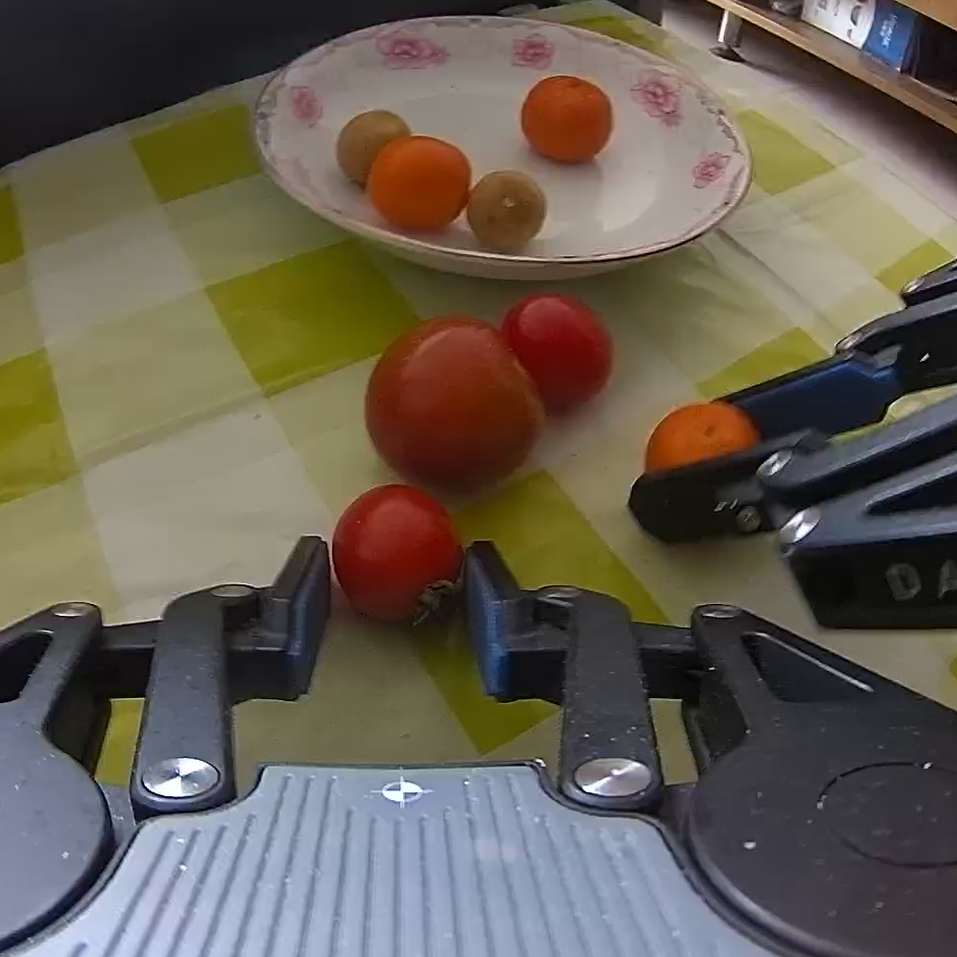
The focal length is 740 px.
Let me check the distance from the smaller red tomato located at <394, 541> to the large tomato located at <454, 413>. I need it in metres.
0.033 m
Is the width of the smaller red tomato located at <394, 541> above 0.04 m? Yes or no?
no
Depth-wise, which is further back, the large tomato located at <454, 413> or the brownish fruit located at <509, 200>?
the brownish fruit
